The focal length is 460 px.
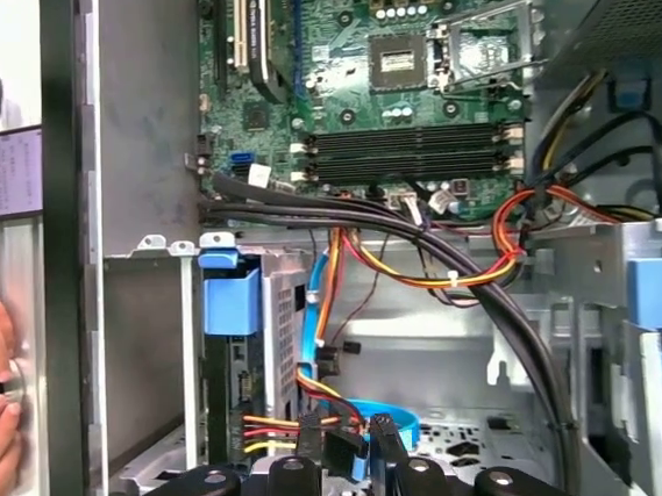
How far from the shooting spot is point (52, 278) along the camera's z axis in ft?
0.69

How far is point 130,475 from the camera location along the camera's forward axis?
0.732 ft

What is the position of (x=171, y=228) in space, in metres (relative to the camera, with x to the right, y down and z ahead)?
(-0.115, -0.014, 0.328)

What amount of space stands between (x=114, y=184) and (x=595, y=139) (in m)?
0.30

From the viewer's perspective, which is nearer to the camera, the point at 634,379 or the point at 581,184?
the point at 634,379

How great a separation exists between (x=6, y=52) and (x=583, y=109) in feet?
1.63

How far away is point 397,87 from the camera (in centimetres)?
33.6

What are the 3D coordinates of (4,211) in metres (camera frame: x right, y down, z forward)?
(-0.297, -0.033, 0.406)

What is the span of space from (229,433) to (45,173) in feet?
0.49

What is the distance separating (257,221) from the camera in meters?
0.28

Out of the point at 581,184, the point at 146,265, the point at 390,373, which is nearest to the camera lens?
the point at 146,265

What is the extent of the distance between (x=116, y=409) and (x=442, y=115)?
0.28 m

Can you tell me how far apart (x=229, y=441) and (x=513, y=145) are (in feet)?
0.83

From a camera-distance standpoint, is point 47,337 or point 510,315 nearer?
point 47,337

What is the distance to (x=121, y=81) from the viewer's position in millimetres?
275

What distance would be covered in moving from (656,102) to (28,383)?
0.56 m

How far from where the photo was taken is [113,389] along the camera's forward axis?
24.8 centimetres

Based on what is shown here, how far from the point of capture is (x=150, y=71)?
12.07 inches

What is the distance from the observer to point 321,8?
1.147 ft

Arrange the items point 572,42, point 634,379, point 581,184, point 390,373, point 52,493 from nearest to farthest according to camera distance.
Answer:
point 634,379 < point 52,493 < point 572,42 < point 581,184 < point 390,373

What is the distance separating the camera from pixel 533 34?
297 mm

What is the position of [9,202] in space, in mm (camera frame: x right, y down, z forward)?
(-290, -41, 404)

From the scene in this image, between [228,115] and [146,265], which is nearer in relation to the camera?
[146,265]
